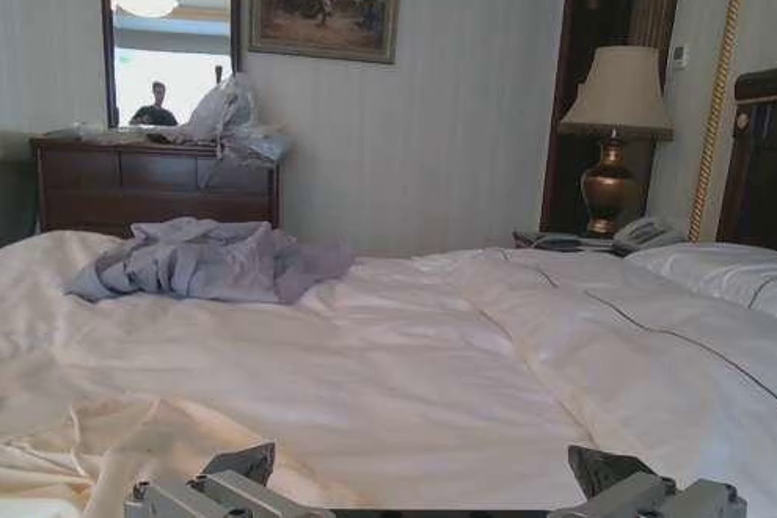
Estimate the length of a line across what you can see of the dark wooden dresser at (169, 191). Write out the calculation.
True span ≈ 113.8 cm
Edges: (39, 184), (279, 197)
Span in pixels = √((279 − 39)² + (197 − 184)²) = 240 px
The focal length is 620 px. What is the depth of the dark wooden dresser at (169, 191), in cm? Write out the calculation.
Depth = focal length × true span / span in pixels = 620 × 113.8 / 240 = 294.0 cm
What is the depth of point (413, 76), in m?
3.483
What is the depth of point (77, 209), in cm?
298.5
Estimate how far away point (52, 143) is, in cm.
288.7
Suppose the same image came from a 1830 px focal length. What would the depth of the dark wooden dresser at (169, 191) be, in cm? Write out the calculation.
Depth = focal length × true span / span in pixels = 1830 × 113.8 / 240 = 867.7 cm
